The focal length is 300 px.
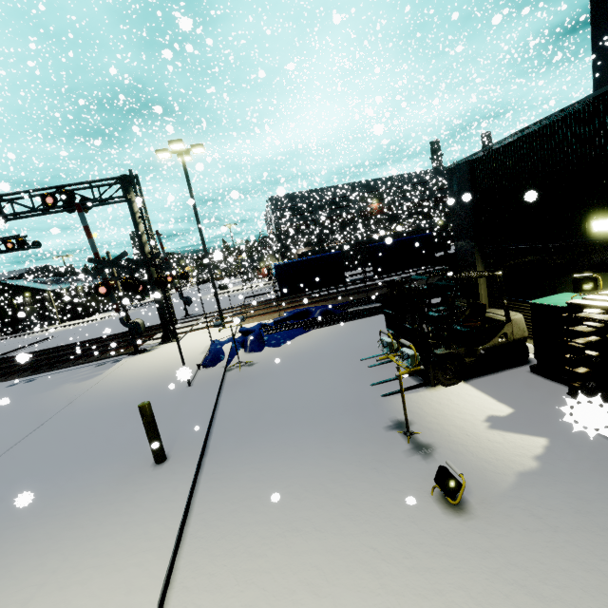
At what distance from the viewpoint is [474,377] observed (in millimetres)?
6719

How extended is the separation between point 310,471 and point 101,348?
68.7 feet

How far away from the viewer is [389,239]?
6.69 meters

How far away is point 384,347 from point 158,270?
46.4 feet

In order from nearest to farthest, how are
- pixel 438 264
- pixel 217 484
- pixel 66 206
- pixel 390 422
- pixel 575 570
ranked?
pixel 575 570
pixel 217 484
pixel 390 422
pixel 438 264
pixel 66 206

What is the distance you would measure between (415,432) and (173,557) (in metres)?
3.91

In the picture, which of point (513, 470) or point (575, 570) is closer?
point (575, 570)

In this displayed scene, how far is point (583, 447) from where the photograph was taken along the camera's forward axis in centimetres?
423

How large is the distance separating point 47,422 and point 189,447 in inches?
230

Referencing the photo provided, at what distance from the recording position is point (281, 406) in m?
7.17

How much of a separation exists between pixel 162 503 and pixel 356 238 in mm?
59547

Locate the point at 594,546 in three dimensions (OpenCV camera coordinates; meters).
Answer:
(2.86, 2.40, 3.00)

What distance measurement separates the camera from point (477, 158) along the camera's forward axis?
8.42 metres

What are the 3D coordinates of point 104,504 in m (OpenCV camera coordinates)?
(-3.15, 3.16, 4.79)

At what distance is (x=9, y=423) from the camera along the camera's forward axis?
9.94m

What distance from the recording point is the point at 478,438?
15.8 feet

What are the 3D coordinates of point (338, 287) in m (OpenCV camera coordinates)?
(2.75, -1.32, 24.08)

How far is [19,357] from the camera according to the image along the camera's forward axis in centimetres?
414

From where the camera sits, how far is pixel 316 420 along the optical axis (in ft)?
20.5

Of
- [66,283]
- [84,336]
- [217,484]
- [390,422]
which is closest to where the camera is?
[217,484]

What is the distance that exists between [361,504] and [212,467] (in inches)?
109

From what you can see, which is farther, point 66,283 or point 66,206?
point 66,283

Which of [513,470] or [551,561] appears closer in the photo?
[551,561]
